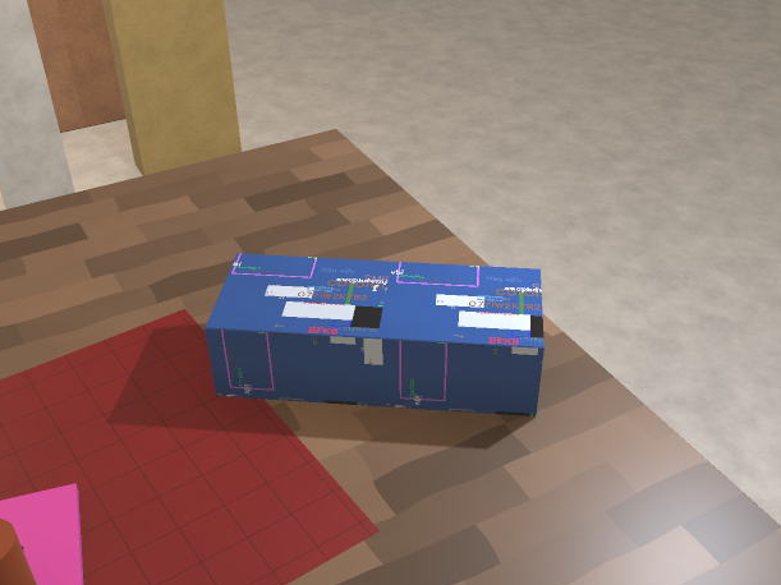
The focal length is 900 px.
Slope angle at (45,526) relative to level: 0°
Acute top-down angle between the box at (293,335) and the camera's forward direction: 84°
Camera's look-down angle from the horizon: 36°
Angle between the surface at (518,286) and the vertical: 90°
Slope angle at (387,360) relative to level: 90°
